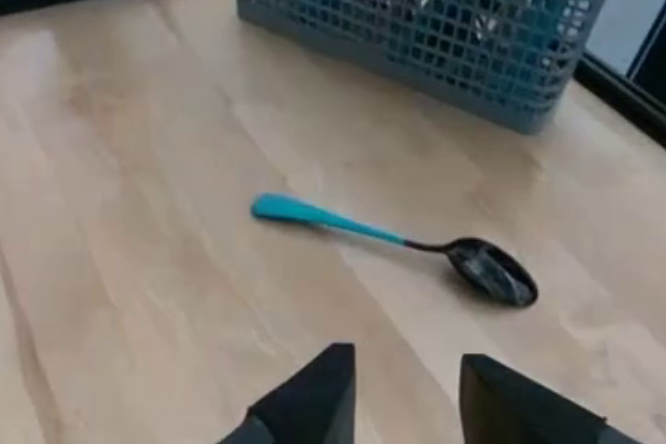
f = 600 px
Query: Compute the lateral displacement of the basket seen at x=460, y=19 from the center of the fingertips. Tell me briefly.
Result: 2.7in to the right, roughly.
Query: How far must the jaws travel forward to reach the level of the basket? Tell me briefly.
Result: Estimated 15.5in.
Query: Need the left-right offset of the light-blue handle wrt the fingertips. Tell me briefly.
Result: Probably 2.7in to the left.
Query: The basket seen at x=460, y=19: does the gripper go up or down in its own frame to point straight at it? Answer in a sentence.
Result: Move up.
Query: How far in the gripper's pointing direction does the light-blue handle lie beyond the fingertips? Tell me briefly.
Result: Roughly 11.7in.
